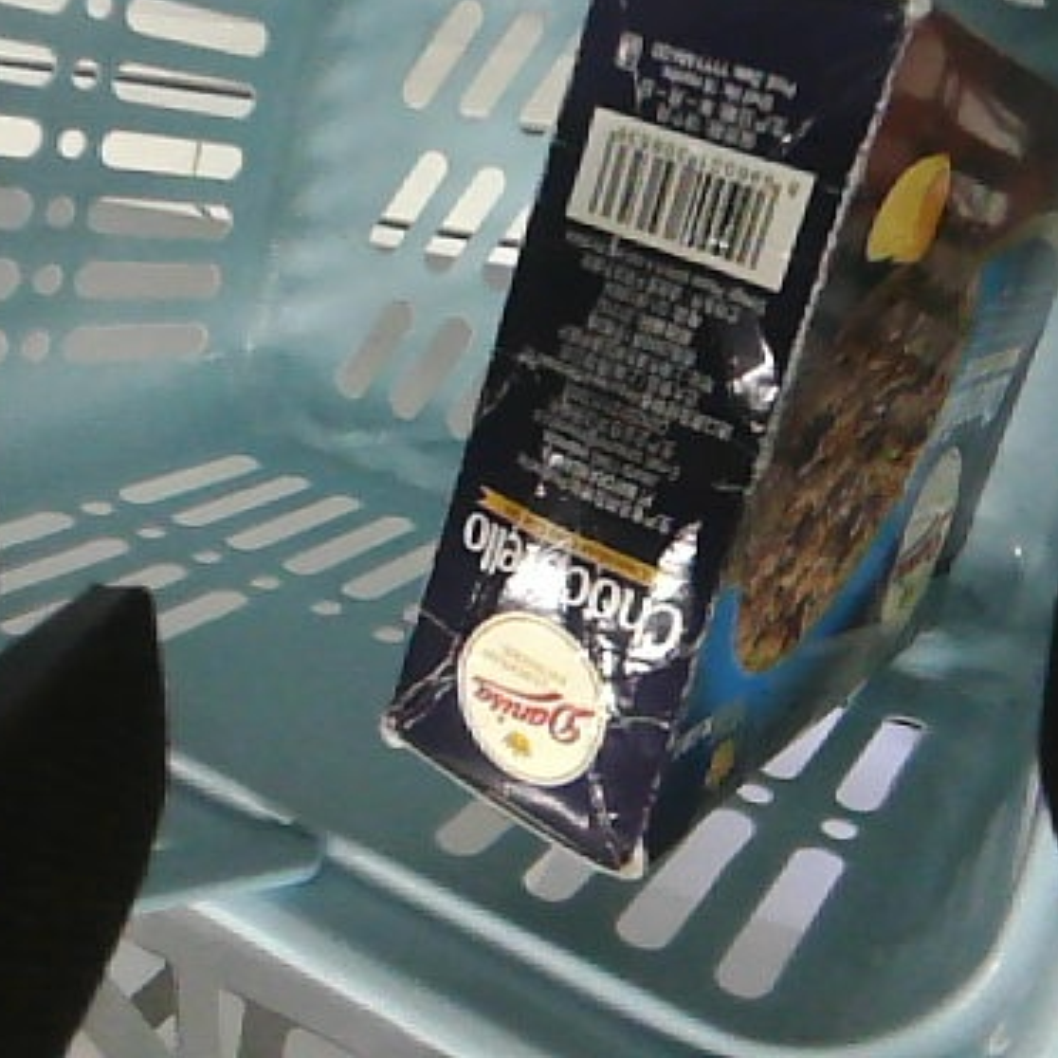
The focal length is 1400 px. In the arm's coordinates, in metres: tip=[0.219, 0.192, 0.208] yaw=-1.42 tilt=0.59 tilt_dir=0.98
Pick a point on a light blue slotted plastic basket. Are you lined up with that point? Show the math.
Light blue slotted plastic basket: at (146, 21)
Where the gripper would land: (1016, 482)
Offset right in the image ~ -0.194 m
Offset up in the image ~ 0.107 m
Image right, in the arm's axes = (cos(yaw), sin(yaw)) = (cos(-1.42), sin(-1.42)) = (0.150, -0.989)
Image up, in the arm's axes = (-sin(yaw), cos(yaw)) = (0.989, 0.150)
Move = offset right * image right + offset up * image up = -0.194 * (0.150, -0.989) + 0.107 * (0.989, 0.150) = (0.077, 0.208) m
Target = tip + move = (0.219, 0.192) + (0.077, 0.208) = (0.296, 0.400) m
Length of the move = sqrt(0.077**2 + 0.208**2) = 0.222 m
Lined up (within 0.02 m)? 0.222 >= 0.02, so no
